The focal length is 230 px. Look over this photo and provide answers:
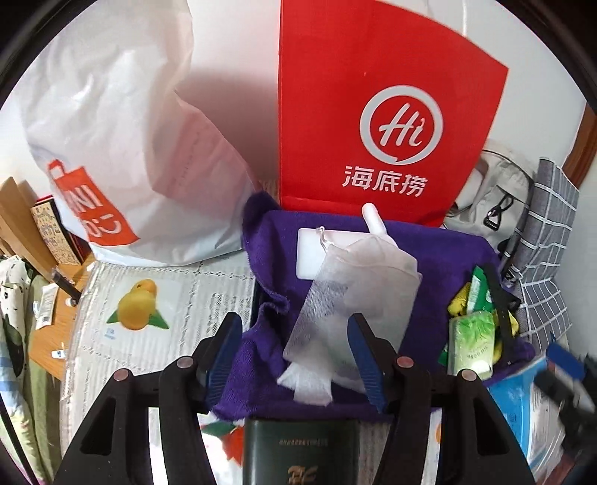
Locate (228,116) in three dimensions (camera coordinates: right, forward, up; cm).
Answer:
(-8.9, 25.8, 19.2)

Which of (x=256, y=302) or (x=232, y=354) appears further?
(x=256, y=302)

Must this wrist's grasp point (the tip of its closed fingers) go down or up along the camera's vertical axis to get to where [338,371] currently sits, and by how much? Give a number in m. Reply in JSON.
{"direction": "down", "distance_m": 0.060}

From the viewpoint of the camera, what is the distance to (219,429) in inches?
6.15

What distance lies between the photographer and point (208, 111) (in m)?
0.248

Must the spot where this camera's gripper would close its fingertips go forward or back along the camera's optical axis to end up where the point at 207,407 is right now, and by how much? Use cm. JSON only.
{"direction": "back", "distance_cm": 6.7}

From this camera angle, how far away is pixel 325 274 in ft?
0.593

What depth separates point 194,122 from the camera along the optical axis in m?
0.144

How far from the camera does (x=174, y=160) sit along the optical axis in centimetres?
13.5

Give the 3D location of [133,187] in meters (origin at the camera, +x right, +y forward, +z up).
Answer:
(-0.110, 0.122, 0.049)

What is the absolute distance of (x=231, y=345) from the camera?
3.71 inches

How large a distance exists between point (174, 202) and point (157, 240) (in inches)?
2.08

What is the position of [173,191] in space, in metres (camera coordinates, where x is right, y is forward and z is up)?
(-0.089, 0.146, 0.050)

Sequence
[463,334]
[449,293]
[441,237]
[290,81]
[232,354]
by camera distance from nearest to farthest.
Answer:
[232,354] → [290,81] → [463,334] → [449,293] → [441,237]

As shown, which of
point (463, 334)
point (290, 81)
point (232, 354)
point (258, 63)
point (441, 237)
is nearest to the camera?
point (232, 354)

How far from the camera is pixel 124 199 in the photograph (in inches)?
5.05

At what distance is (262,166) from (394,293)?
24.9cm

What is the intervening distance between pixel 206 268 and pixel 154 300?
73 millimetres

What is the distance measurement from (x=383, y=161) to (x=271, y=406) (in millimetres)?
240

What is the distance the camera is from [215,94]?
229 mm

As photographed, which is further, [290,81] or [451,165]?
[451,165]

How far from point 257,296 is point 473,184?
0.321 meters

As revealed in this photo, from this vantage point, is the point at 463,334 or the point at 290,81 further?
the point at 463,334

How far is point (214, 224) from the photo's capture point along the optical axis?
0.214 meters

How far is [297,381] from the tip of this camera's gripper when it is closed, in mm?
83

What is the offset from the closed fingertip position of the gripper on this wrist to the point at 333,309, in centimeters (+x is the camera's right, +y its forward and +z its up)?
(3.1, 4.7, -0.5)

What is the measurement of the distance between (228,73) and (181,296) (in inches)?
10.87
